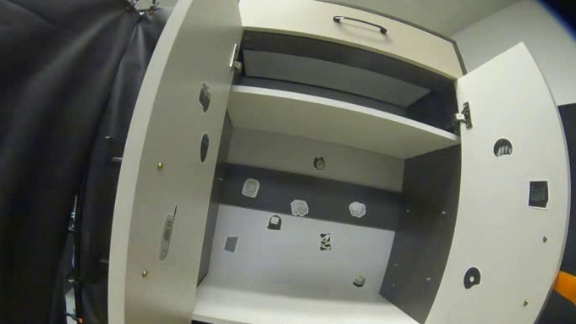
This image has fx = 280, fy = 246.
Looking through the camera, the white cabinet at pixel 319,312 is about 46.7 centimetres away.
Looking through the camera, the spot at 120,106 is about 74.4 centimetres away.
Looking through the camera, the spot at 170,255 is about 24.1 centimetres away.
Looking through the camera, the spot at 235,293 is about 52.7 centimetres away.
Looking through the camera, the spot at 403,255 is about 60.1 centimetres away.
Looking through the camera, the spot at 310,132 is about 68.2 centimetres away.
